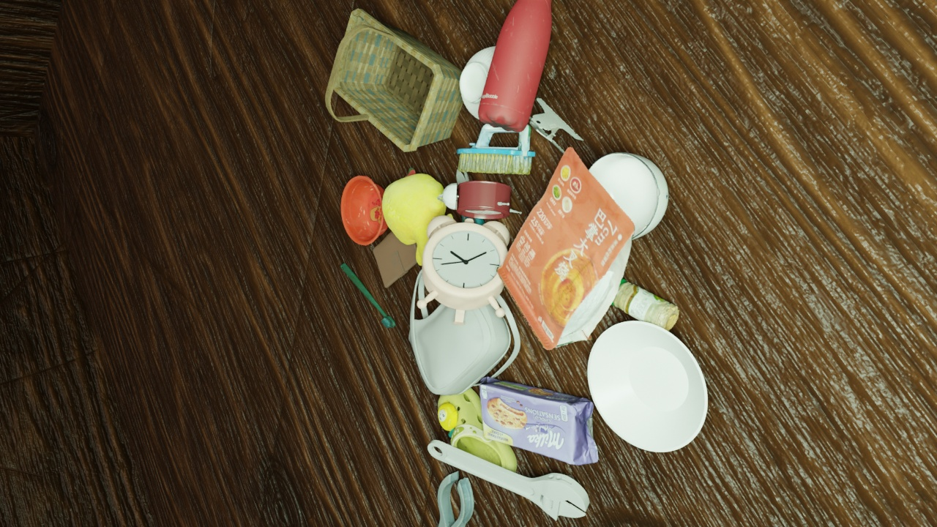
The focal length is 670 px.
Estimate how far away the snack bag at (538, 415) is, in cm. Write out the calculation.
Edges: (481, 408), (592, 435)
Real size ~ 17.4 cm
Size in pixels = sqrt((592 - 481)**2 + (435 - 408)**2) = 114 px
Distance = focal length * real size / size in pixels = 670 * 17.4 / 114 = 102.3 cm
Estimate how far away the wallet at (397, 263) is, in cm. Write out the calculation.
Edges: (381, 276), (415, 246)
Real size ~ 8.6 cm
Size in pixels = sqrt((415 - 381)**2 + (276 - 246)**2) = 45 px
Distance = focal length * real size / size in pixels = 670 * 8.6 / 45 = 128.0 cm
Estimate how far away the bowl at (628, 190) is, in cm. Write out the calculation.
Edges: (606, 154), (653, 228)
Real size ~ 11.3 cm
Size in pixels = sqrt((653 - 606)**2 + (228 - 154)**2) = 88 px
Distance = focal length * real size / size in pixels = 670 * 11.3 / 88 = 86.0 cm
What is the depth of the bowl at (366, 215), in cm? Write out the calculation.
Edges: (359, 175), (366, 246)
Real size ~ 13.4 cm
Size in pixels = sqrt((366 - 359)**2 + (246 - 175)**2) = 71 px
Distance = focal length * real size / size in pixels = 670 * 13.4 / 71 = 126.5 cm
